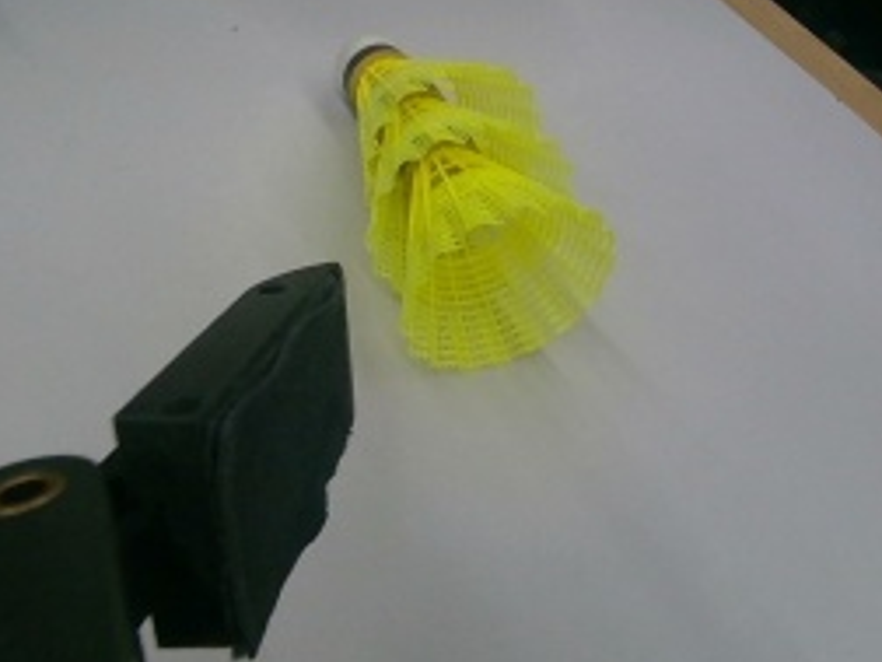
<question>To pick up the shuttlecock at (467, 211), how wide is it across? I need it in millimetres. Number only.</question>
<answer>62</answer>
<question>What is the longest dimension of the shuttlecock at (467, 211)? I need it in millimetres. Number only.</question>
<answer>100</answer>
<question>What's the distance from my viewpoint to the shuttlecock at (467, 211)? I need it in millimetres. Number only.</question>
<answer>200</answer>
